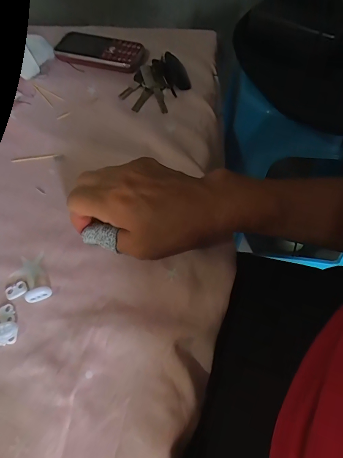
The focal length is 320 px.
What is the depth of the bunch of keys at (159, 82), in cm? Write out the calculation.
Opposite edges: (180, 61), (132, 110)
Real span across the line of sight ≈ 8.8 cm
Span in pixels = √((180 - 132)² + (110 - 61)²) = 69 px
Depth = focal length · real span / span in pixels = 320 · 8.8 / 69 = 40.8 cm
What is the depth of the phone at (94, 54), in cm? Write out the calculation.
Opposite edges: (56, 44), (143, 59)
Real span across the line of sight ≈ 12.2 cm
Span in pixels = √((143 - 56)² + (59 - 44)²) = 88 px
Depth = focal length · real span / span in pixels = 320 · 12.2 / 88 = 44.4 cm
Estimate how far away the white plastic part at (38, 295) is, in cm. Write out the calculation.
Opposite edges: (24, 299), (51, 289)
Real span across the line of sight ≈ 2.5 cm
Span in pixels = √((51 - 24)² + (299 - 289)²) = 29 px
Depth = focal length · real span / span in pixels = 320 · 2.5 / 29 = 27.6 cm
